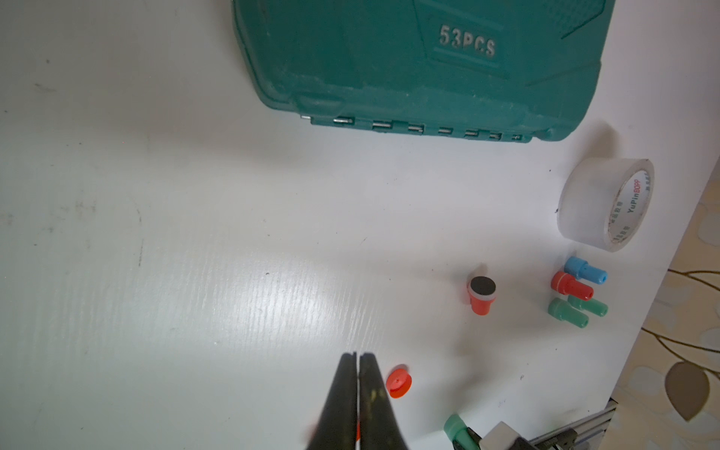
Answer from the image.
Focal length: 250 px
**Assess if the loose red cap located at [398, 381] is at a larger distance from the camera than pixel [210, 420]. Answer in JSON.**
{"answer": true}

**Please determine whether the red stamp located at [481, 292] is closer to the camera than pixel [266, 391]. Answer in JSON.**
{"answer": false}

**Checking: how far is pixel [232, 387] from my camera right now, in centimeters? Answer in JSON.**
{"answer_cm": 18.3}

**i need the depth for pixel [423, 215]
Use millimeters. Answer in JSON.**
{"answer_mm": 217}

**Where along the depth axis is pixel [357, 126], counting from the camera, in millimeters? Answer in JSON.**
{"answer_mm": 144}

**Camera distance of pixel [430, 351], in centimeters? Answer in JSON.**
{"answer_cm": 26.6}

